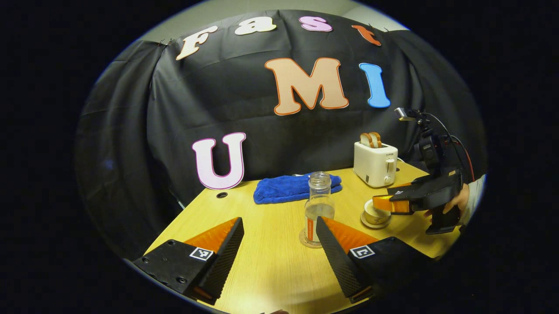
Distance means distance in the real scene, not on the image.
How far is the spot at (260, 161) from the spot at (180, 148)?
44.6 cm
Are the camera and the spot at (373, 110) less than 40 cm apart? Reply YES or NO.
NO
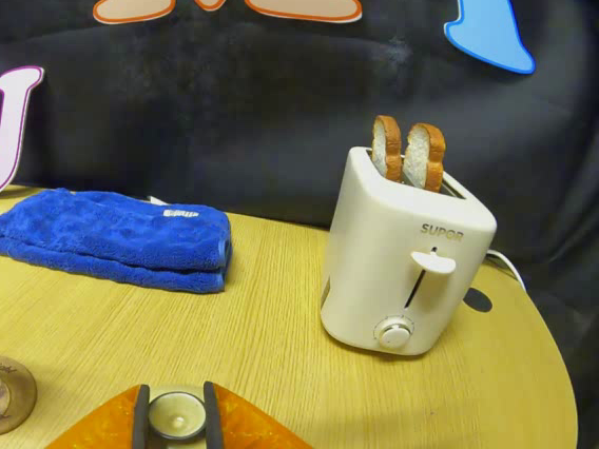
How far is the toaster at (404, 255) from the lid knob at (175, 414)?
20.6 cm
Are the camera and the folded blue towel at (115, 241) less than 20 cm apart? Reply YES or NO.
NO
